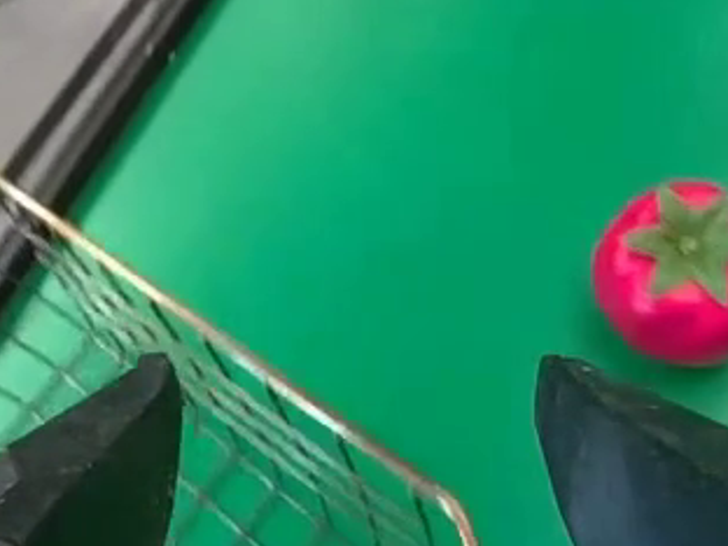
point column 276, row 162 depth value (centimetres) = 43.4
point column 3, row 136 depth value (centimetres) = 194.6
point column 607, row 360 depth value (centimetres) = 33.6
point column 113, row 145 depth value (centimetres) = 47.8
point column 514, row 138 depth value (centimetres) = 39.9
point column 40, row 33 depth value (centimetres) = 209.8
